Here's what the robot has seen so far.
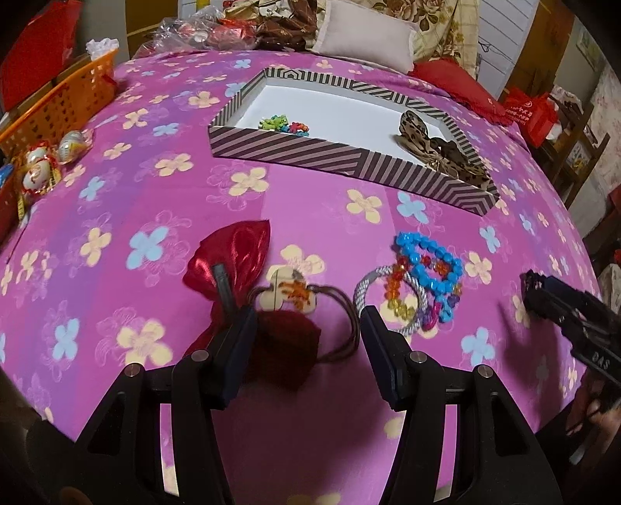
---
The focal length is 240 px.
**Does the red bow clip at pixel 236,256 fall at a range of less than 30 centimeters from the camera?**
yes

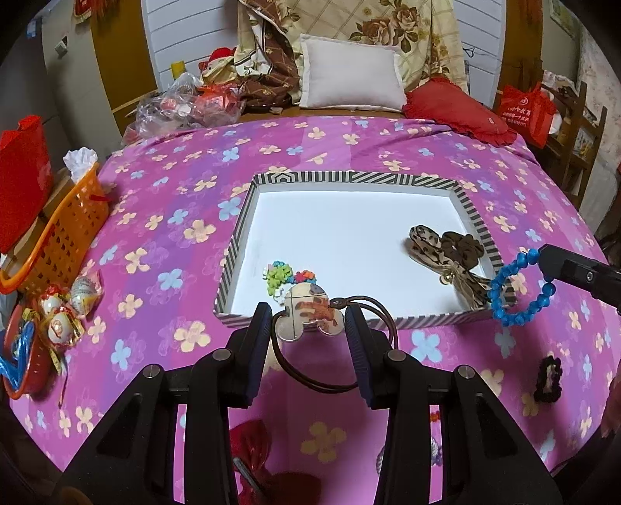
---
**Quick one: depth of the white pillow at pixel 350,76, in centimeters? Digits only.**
68.8

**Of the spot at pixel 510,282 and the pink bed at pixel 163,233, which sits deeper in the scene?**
pink bed at pixel 163,233

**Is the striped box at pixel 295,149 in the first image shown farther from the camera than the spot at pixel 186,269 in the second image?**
no

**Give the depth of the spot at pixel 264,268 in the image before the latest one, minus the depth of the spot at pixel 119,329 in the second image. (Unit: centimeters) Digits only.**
-6.4

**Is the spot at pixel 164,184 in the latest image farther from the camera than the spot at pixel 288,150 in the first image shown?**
yes

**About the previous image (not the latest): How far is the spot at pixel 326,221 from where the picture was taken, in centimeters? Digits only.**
19.6

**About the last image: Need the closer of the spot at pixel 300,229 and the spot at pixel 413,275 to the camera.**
spot at pixel 413,275

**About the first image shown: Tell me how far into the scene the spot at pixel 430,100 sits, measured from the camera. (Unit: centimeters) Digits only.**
46.2

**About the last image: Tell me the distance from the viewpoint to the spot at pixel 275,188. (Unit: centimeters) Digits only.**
36.4

